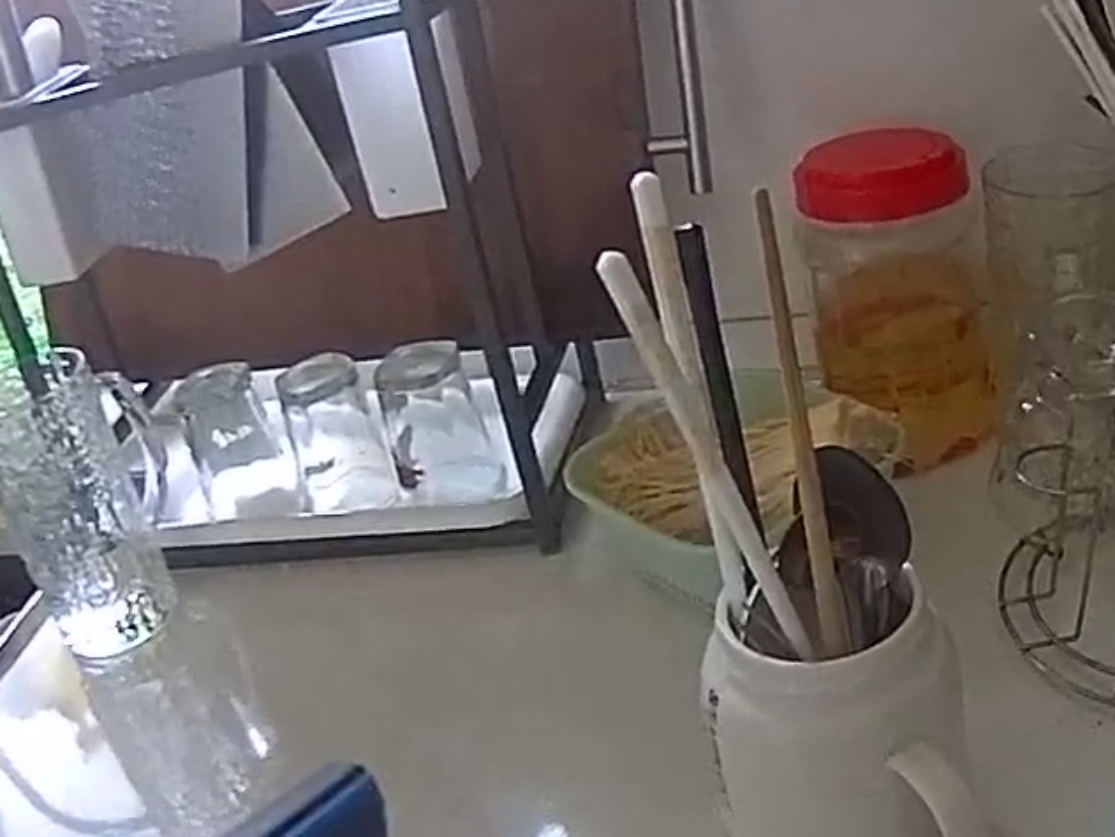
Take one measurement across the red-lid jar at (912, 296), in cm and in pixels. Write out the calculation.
Actual size ≈ 9.0 cm
Opposite edges: (816, 311), (983, 285)
Apparent size = √((983 - 816)² + (311 - 285)²) = 169 px
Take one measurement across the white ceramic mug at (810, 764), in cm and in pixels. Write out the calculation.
Actual size ≈ 8.3 cm
Opposite edges: (721, 782), (963, 735)
Apparent size = √((963 - 721)² + (782 - 735)²) = 247 px
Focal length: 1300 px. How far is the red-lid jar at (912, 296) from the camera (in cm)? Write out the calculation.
Depth = focal length × actual size / apparent size = 1300 × 9.0 / 169 = 69.2 cm
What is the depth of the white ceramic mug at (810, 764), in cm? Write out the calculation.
Depth = focal length × actual size / apparent size = 1300 × 8.3 / 247 = 43.7 cm
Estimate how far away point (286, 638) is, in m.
0.652
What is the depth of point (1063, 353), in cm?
55.2
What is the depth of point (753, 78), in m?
0.707
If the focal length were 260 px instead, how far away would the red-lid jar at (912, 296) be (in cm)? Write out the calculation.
Depth = focal length × actual size / apparent size = 260 × 9.0 / 169 = 13.8 cm
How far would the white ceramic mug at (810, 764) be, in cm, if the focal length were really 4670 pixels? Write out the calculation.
Depth = focal length × actual size / apparent size = 4670 × 8.3 / 247 = 156.9 cm
